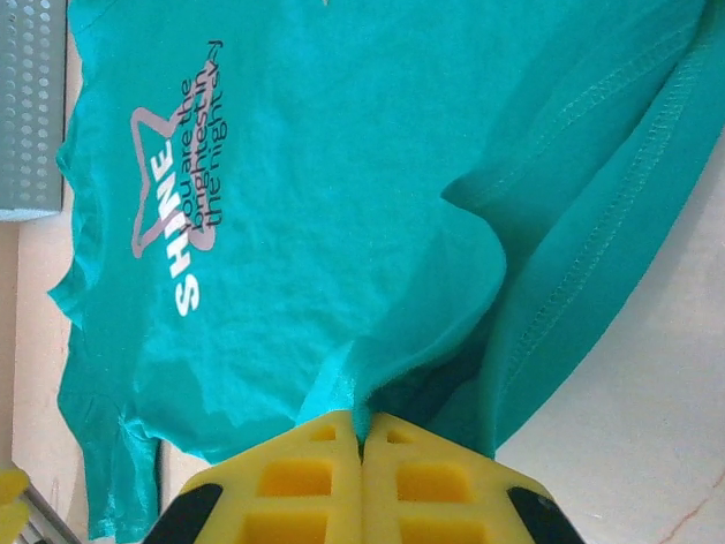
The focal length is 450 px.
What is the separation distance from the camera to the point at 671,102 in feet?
0.447

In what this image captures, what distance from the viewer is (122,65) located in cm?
41.7

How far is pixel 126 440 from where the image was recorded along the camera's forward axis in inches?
15.33

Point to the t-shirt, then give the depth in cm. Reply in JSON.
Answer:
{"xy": [337, 170], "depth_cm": 24.2}

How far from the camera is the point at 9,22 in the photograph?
0.483 meters

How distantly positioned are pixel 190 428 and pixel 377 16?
0.964ft

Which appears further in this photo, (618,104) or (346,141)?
(346,141)

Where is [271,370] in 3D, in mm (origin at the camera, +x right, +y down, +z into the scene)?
(-55, 59, 273)

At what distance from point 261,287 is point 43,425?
1.585 ft

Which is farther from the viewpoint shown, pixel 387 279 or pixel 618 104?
pixel 387 279

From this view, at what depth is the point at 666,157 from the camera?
0.136m

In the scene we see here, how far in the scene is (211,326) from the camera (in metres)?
0.316

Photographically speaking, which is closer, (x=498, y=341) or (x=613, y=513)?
(x=498, y=341)

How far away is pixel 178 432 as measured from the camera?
0.333 m

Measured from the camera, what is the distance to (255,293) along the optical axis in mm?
285

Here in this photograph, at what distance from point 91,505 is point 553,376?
483 mm

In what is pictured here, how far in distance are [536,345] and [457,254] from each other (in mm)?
56

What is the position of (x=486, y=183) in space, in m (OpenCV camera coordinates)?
(0.050, -0.035, 0.181)
